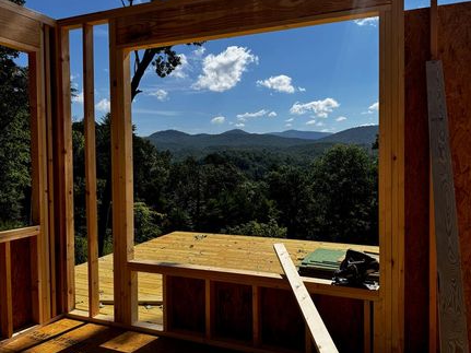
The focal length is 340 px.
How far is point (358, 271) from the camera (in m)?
2.545
